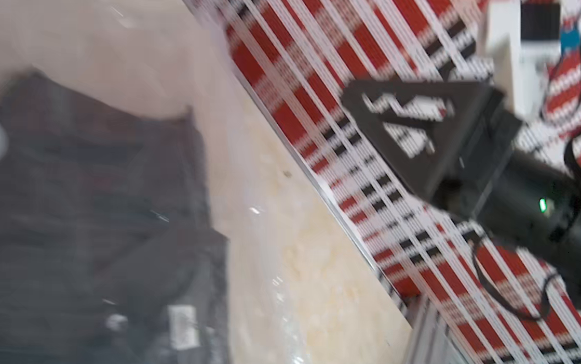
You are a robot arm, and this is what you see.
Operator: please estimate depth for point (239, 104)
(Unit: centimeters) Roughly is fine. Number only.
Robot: 50
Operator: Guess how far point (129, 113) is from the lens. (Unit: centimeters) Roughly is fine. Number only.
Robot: 39
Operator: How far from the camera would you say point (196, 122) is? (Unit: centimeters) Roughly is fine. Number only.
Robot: 44
